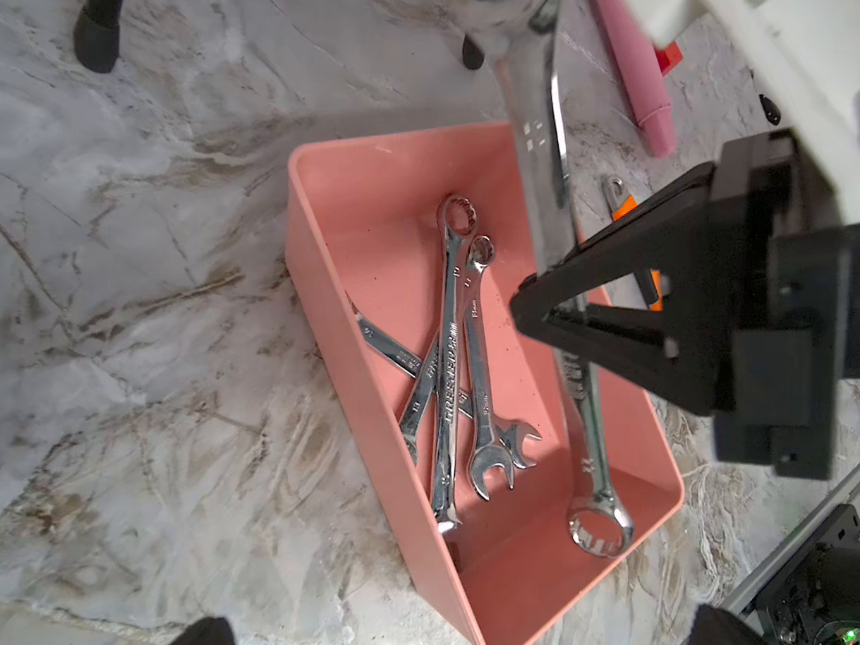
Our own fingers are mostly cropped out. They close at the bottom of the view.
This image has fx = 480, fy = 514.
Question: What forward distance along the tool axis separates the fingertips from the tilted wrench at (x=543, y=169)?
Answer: 10.5 centimeters

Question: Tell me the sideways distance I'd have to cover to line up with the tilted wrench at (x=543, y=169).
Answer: 2.6 centimeters right

